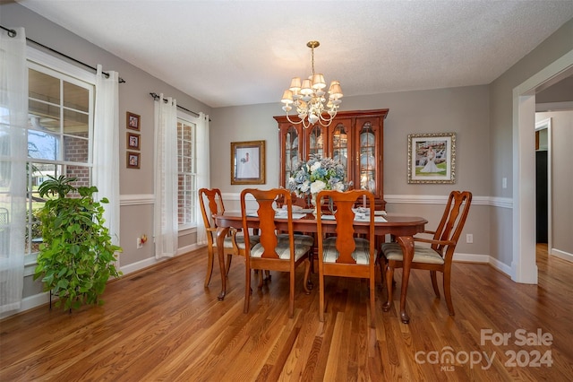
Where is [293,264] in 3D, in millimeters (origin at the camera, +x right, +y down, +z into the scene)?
(54, 592, 2129)

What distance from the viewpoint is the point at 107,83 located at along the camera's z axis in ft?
9.22

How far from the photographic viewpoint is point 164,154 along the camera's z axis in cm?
362

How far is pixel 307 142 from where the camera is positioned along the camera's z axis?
395cm

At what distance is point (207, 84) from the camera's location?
12.4ft

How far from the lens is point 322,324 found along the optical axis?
6.43 ft

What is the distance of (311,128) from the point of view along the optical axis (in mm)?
3941

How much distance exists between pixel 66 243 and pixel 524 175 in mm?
4400

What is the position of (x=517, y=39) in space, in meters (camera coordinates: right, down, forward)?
(2.21, -1.45, 2.53)

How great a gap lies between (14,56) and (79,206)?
1219 mm

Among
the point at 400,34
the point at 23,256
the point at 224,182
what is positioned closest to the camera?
the point at 23,256

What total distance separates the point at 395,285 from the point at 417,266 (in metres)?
0.73

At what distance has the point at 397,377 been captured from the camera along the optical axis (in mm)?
1402

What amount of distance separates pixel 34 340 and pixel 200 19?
268 centimetres

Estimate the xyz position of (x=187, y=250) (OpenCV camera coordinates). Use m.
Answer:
(-1.55, 0.93, 4.17)

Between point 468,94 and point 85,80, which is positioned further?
point 468,94

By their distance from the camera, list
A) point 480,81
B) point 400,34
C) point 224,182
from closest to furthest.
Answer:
point 400,34, point 480,81, point 224,182

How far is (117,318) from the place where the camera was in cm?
204

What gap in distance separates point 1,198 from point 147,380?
178 cm

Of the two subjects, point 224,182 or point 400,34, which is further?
point 224,182

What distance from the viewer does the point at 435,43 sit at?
2627mm

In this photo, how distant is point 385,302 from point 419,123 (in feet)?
9.07
